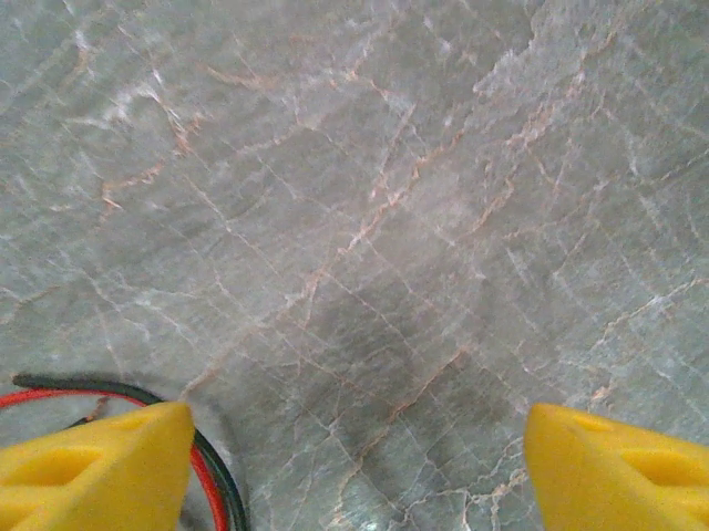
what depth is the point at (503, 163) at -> ~5.6in
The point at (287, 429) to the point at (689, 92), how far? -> ~6.8in
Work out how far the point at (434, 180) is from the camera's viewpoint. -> ~5.6in
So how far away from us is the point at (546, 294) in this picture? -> ~5.4in
